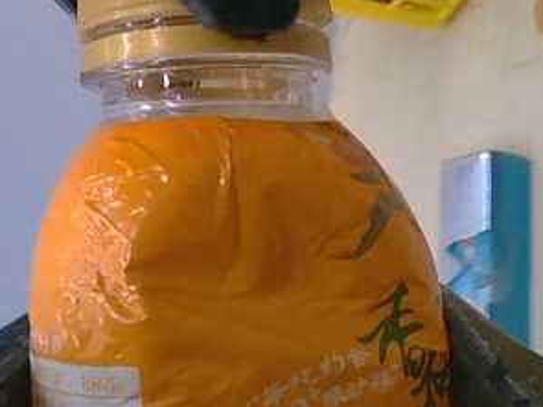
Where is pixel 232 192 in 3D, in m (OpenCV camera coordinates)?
(-0.005, -0.001, 0.094)

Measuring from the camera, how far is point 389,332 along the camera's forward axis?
0.336 feet

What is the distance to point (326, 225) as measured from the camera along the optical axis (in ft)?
0.33

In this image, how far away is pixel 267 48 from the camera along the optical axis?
0.332 ft

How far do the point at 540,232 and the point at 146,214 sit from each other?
438 mm

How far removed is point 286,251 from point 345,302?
11mm

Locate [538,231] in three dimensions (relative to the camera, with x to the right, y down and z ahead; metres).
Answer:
(0.183, 0.019, 0.484)

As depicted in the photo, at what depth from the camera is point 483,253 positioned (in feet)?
1.55

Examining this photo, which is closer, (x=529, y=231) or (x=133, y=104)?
(x=133, y=104)

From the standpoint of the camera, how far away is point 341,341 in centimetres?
9.9

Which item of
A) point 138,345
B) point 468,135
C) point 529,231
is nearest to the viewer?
point 138,345

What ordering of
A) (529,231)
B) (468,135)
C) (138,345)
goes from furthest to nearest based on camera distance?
1. (468,135)
2. (529,231)
3. (138,345)

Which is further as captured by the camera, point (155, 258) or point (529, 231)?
point (529, 231)

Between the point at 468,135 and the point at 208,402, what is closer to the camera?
the point at 208,402

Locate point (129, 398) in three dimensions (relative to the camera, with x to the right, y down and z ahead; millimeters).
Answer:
(-17, 24, 89)

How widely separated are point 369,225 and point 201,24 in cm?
3.7

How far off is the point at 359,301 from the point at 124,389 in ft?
0.11

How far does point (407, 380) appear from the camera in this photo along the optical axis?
0.338 ft

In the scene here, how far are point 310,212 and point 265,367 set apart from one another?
0.070 ft

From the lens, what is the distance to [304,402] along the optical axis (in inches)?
3.75

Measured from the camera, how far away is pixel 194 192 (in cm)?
9.3

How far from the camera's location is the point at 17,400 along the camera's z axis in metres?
0.10
